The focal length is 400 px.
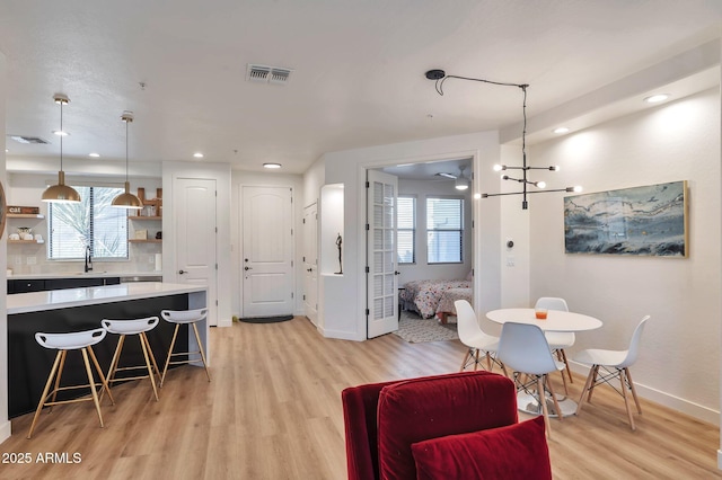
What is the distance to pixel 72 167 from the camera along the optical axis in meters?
6.08

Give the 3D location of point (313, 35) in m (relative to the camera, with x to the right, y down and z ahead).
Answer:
(-0.30, -1.28, 2.48)

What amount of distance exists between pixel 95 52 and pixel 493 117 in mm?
3508

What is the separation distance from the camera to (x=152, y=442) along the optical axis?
2701 millimetres

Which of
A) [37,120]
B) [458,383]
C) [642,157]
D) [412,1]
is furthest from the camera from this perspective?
[37,120]

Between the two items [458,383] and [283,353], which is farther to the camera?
[283,353]

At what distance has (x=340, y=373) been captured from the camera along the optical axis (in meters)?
4.15

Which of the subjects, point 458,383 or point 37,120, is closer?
point 458,383

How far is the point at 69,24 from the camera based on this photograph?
2.32 meters

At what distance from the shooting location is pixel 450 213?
8562 mm

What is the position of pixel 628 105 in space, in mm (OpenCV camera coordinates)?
(2238, -1126, 3311)

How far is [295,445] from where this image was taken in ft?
8.79

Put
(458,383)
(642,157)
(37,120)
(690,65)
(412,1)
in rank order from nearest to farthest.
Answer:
(458,383) < (412,1) < (690,65) < (642,157) < (37,120)

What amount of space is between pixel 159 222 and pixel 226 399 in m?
4.13

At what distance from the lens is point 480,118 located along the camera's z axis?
4191mm

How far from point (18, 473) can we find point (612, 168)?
5017mm

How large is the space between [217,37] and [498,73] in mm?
2048

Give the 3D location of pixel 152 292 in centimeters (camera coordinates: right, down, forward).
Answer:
(-201, 51, 383)

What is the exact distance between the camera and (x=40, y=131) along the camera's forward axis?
4.54m

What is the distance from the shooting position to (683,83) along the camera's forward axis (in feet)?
9.39

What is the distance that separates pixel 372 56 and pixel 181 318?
9.50 feet

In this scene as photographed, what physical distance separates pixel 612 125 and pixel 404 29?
8.11 feet
